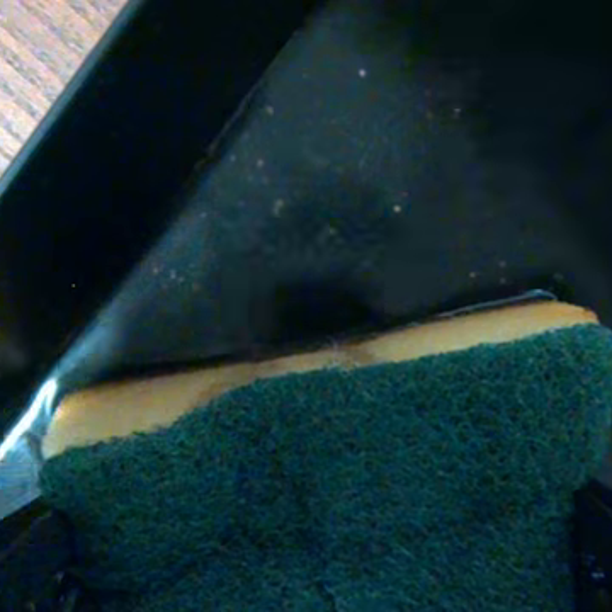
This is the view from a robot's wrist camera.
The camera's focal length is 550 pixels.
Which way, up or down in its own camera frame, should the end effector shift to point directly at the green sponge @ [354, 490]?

up

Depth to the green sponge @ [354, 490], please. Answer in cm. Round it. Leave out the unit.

8

